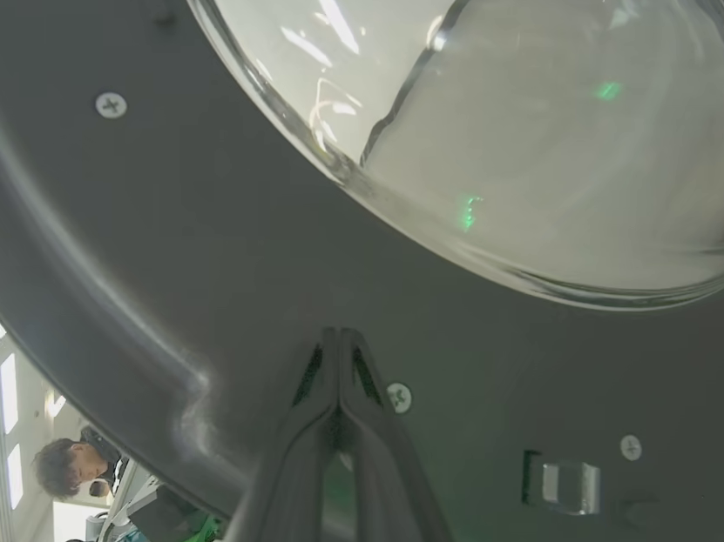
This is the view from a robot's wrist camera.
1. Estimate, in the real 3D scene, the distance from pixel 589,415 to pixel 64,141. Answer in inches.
6.6 inches.
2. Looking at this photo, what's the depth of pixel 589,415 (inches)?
5.4 inches.
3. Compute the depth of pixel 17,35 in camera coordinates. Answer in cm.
10.5 centimetres.
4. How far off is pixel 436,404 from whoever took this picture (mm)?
122 millimetres.
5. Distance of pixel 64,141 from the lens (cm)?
10.3 centimetres.
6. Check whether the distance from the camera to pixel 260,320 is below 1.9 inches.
Nope.
